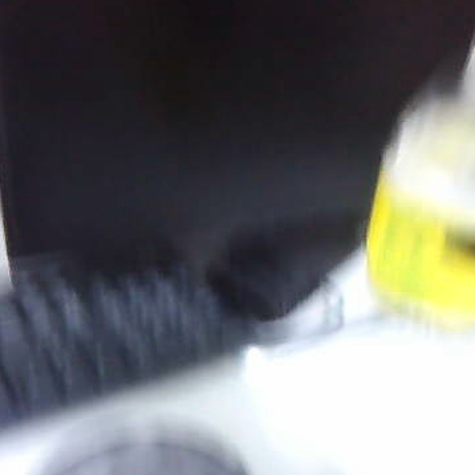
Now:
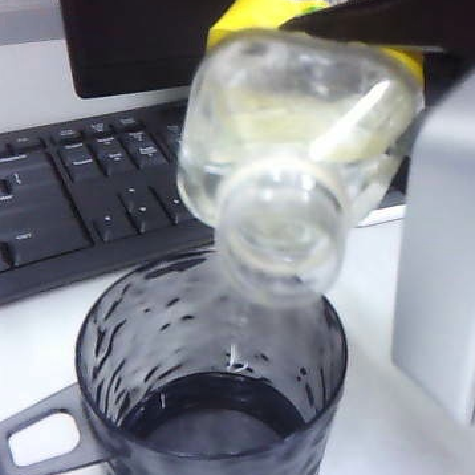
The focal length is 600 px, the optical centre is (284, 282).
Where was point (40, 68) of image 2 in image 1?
out of view
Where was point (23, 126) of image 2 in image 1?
out of view
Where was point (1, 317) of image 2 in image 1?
out of view
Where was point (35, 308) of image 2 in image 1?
out of view
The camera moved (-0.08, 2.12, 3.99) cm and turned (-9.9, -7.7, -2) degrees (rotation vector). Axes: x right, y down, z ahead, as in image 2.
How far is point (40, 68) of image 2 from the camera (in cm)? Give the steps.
Same point in image 1: out of view, so can't triangulate
Estimated depth: about 36.9 cm
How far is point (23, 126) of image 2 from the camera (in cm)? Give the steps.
Same point in image 1: out of view, so can't triangulate
Estimated depth: about 38.6 cm
